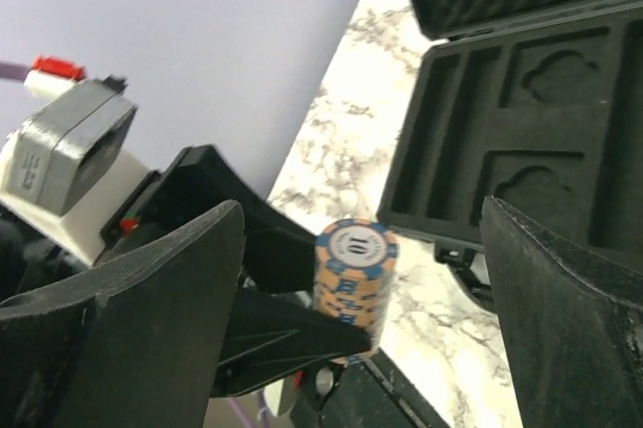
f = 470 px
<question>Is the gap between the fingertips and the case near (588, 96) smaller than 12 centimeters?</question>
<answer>No</answer>
